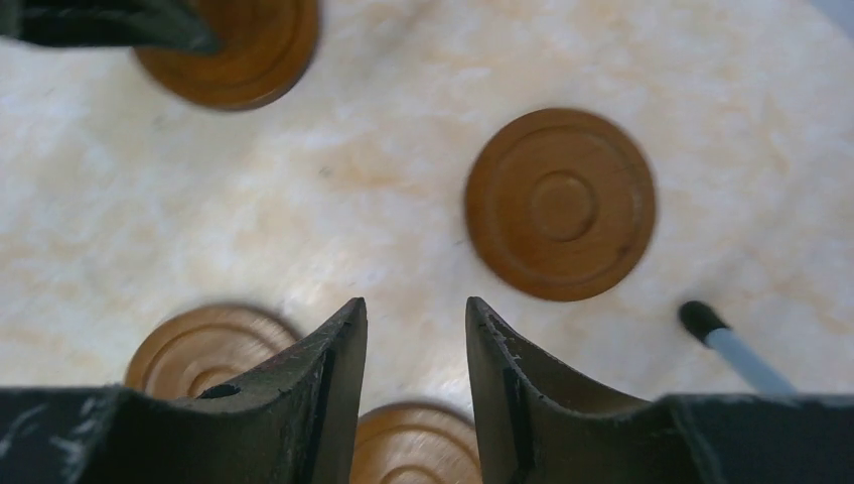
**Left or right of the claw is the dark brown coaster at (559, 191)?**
right

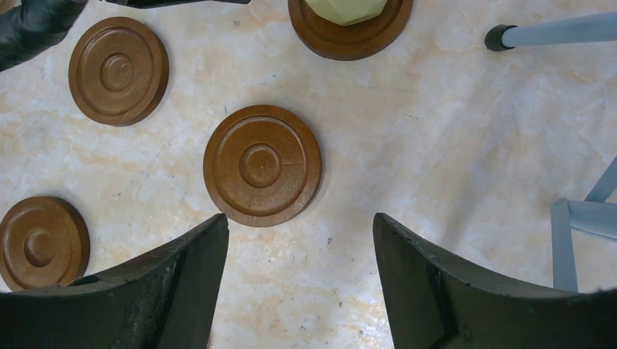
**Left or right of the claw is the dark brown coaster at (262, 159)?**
left

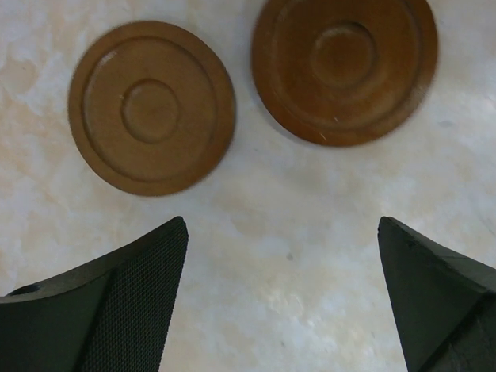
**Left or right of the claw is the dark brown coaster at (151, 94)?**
left

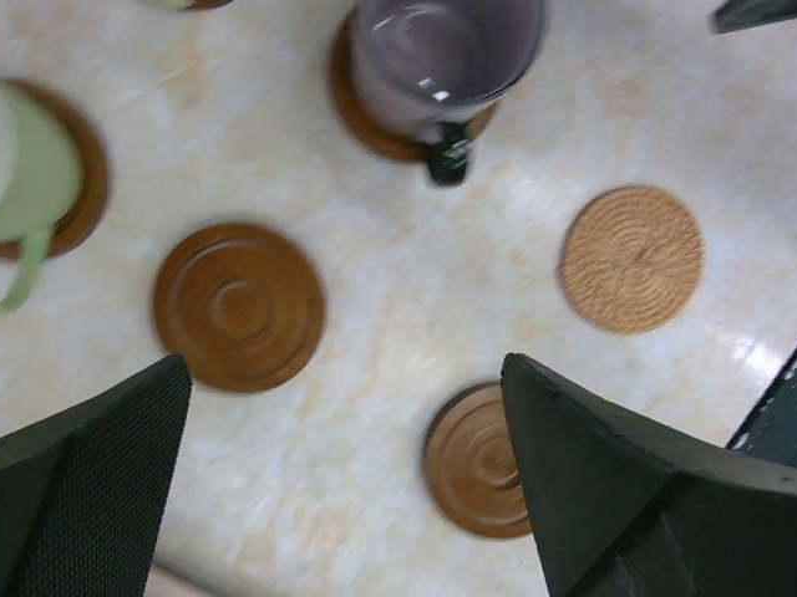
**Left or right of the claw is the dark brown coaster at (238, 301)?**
left

